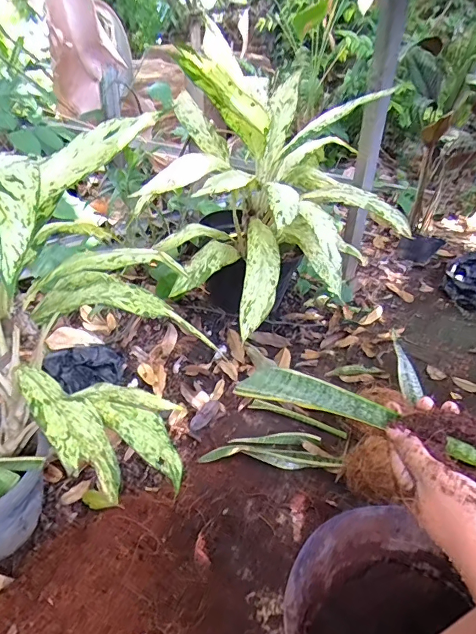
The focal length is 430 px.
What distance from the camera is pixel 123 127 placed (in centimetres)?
54.7

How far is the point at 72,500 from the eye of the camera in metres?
0.802

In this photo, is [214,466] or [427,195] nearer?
[214,466]

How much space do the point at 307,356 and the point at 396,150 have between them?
70.27 inches

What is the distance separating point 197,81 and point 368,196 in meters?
0.403

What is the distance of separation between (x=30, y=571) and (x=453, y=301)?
123.9cm

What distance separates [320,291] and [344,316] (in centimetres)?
10.4

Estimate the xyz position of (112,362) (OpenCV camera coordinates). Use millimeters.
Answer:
(-298, 109, 1033)

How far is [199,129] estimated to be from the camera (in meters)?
0.955

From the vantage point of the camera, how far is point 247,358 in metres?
1.129

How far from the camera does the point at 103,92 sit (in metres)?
1.574

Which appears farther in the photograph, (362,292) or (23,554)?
(362,292)

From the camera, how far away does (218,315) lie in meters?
1.213

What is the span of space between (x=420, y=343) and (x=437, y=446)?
934 mm

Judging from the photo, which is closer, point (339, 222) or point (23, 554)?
point (23, 554)

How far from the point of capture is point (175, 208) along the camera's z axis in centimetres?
143.2

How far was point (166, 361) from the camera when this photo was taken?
1.092 meters

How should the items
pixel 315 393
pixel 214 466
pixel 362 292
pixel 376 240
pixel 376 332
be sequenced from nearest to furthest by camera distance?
pixel 315 393
pixel 214 466
pixel 376 332
pixel 362 292
pixel 376 240

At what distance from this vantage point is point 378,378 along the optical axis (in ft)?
3.528

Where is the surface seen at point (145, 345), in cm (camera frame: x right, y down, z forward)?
(-24.2, 7.4, 113.2)

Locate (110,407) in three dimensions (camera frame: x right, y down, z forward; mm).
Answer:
(-182, 130, 621)

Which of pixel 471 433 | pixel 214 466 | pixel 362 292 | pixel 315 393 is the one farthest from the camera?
pixel 362 292

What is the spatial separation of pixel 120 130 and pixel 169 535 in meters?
0.655
